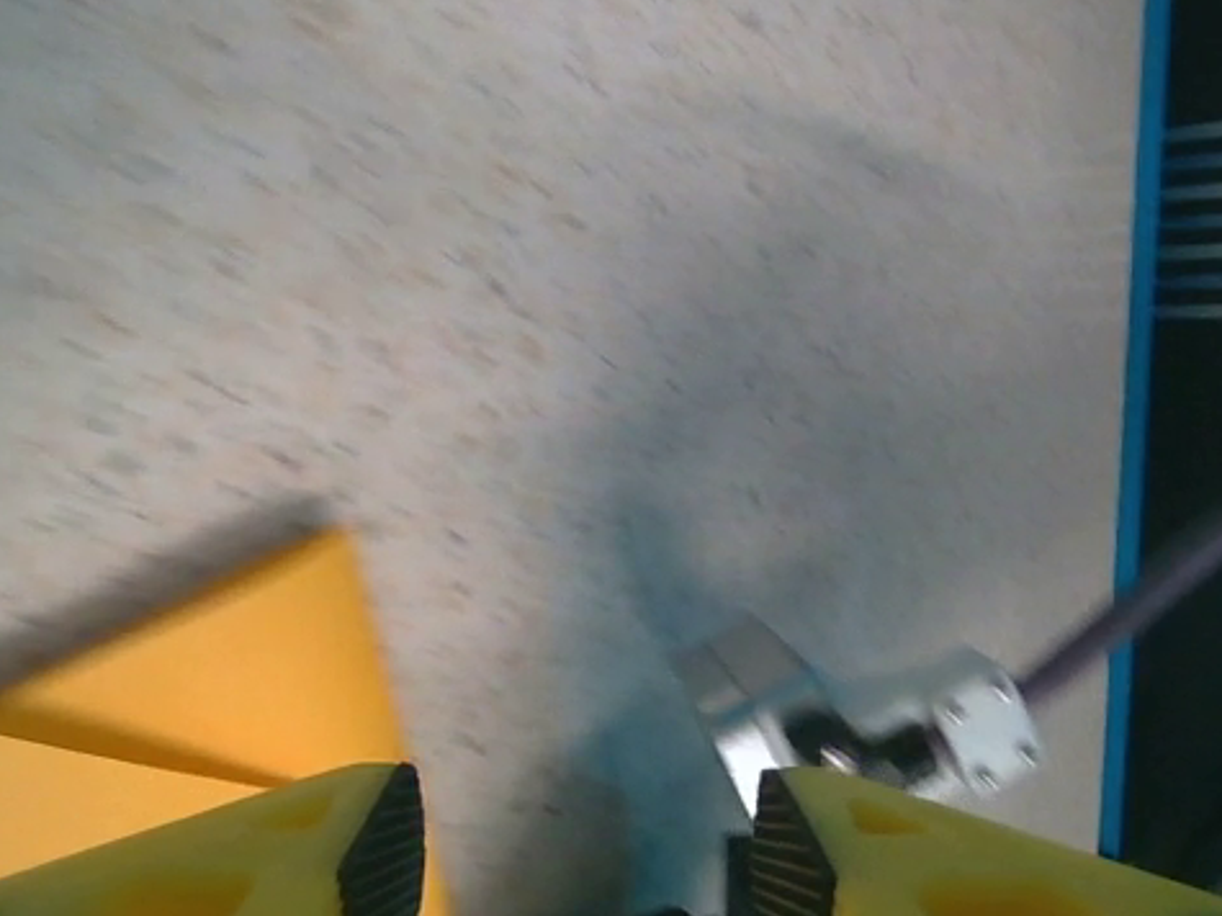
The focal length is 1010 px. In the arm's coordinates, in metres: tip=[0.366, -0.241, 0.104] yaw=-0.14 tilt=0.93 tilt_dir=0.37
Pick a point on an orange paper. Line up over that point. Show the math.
Orange paper: at (137, 719)
Where the gripper would land: (129, 639)
Offset right in the picture: about 0.001 m
Offset up in the picture: about -0.013 m
Picture right, in the arm's axes = (cos(yaw), sin(yaw)) = (cos(-0.14), sin(-0.14)) = (0.990, -0.140)
Picture up, in the arm's axes = (-sin(yaw), cos(yaw)) = (0.140, 0.990)
Move = offset right * picture right + offset up * picture up = 0.001 * (0.990, -0.140) + (-0.013) * (0.140, 0.990) = (-0.001, -0.013) m
Goal = tip + move = (0.366, -0.241) + (-0.001, -0.013) = (0.365, -0.254) m
Distance to move = sqrt((-0.001)^2 + (-0.013)^2) = 0.013 m
Lined up before moving (within 0.02 m)? 0.013 < 0.02, so yes
